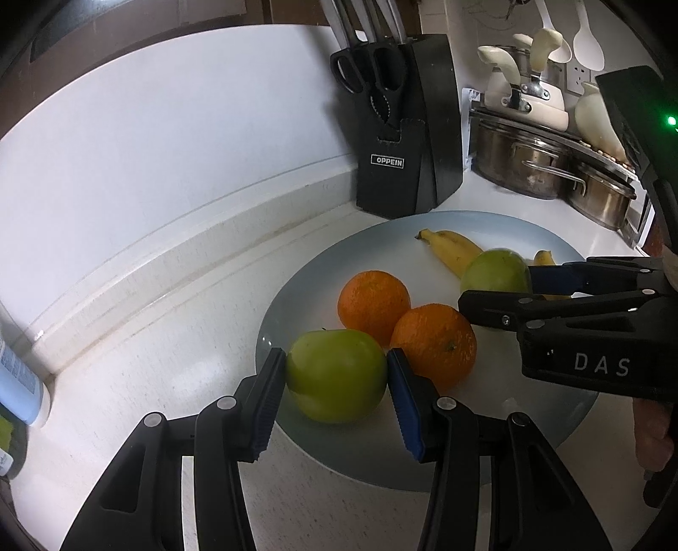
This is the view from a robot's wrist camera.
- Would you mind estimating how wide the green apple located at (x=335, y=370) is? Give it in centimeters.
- Roughly 4.2 cm
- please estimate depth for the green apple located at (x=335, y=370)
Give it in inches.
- Roughly 3.8 in
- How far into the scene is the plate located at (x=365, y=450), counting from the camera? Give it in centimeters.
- Roughly 10.6 cm
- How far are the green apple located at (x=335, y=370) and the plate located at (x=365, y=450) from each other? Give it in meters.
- Roughly 0.049 m
